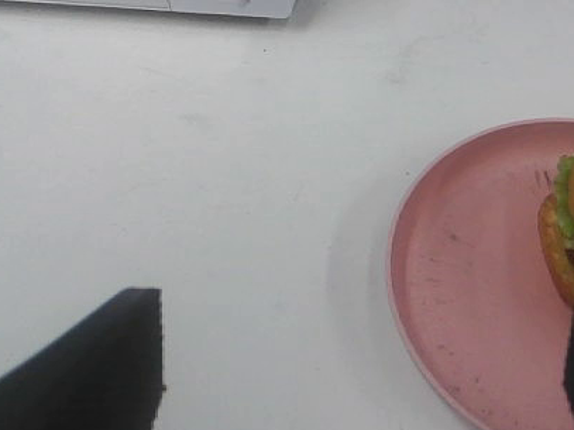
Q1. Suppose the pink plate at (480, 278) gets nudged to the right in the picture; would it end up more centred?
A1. No.

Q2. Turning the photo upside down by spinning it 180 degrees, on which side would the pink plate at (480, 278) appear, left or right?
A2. Left.

